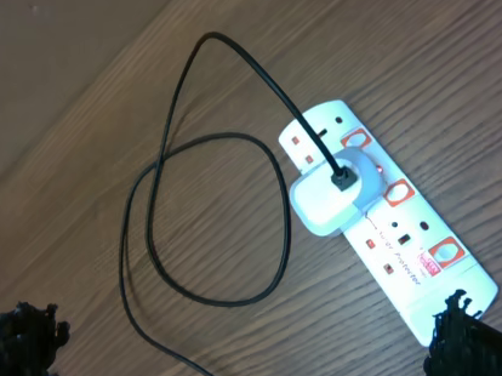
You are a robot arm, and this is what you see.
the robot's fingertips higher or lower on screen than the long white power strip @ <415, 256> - lower
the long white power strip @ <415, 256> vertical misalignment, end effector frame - down 9.5 centimetres
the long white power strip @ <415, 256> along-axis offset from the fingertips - 16.5 centimetres
